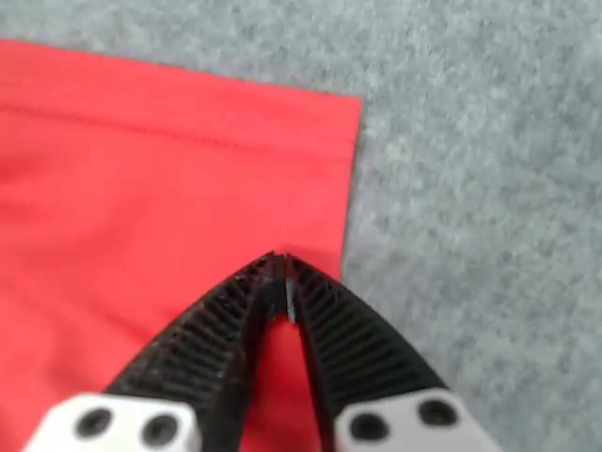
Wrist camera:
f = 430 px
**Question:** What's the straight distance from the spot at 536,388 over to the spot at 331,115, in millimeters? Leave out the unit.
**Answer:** 114

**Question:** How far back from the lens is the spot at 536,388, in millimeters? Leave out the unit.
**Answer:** 144

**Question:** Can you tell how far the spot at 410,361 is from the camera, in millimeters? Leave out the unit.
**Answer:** 90

